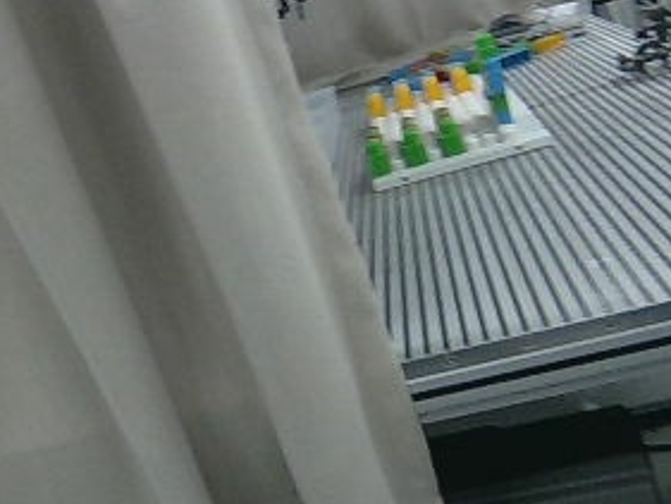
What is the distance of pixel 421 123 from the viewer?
2.047m

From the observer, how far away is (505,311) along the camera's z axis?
1178mm

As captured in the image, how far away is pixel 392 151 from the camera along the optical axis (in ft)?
6.595

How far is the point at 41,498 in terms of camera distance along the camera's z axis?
0.829 metres

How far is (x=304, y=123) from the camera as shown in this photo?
796mm

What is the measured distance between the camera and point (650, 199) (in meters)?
1.421

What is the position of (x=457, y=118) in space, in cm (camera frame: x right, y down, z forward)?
(21.3, -23.7, 201.3)

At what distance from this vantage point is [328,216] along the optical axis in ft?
2.635

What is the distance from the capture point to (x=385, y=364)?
819mm

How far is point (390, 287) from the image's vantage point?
136.7cm
